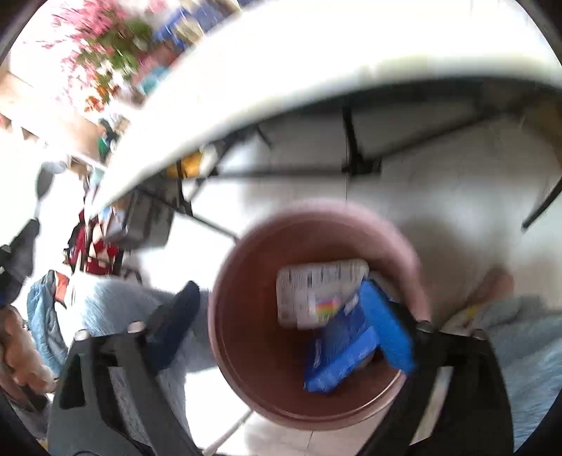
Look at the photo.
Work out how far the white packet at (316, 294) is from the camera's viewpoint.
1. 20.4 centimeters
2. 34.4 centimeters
2

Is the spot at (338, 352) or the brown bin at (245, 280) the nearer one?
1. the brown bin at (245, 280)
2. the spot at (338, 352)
2

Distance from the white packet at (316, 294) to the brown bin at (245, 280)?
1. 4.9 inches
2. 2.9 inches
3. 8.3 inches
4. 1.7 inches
1

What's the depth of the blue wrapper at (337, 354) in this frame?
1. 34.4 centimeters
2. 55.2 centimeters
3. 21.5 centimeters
3

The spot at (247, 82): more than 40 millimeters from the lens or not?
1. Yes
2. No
1

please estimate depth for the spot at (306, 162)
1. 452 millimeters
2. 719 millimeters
2

